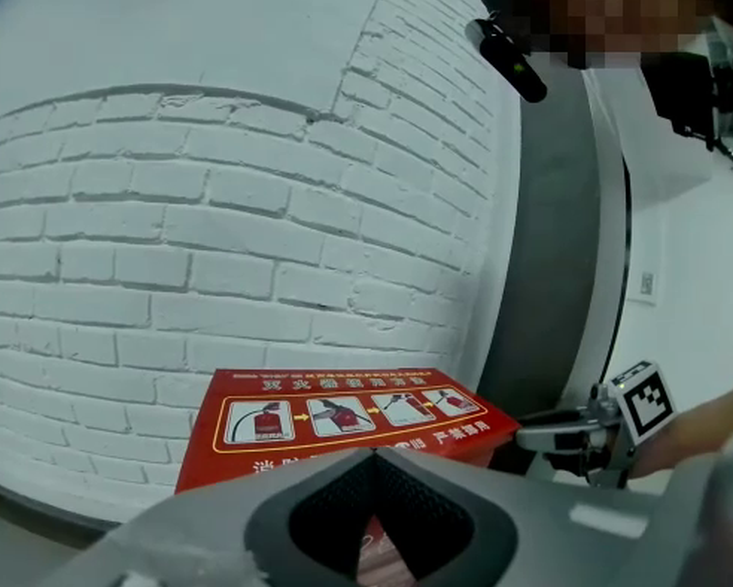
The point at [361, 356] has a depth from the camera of 0.381 m.
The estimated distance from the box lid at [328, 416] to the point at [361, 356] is 0.223 m.
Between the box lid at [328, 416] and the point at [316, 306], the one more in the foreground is the box lid at [328, 416].
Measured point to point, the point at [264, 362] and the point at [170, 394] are 0.163 m apart.
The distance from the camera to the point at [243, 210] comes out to 0.287 m.
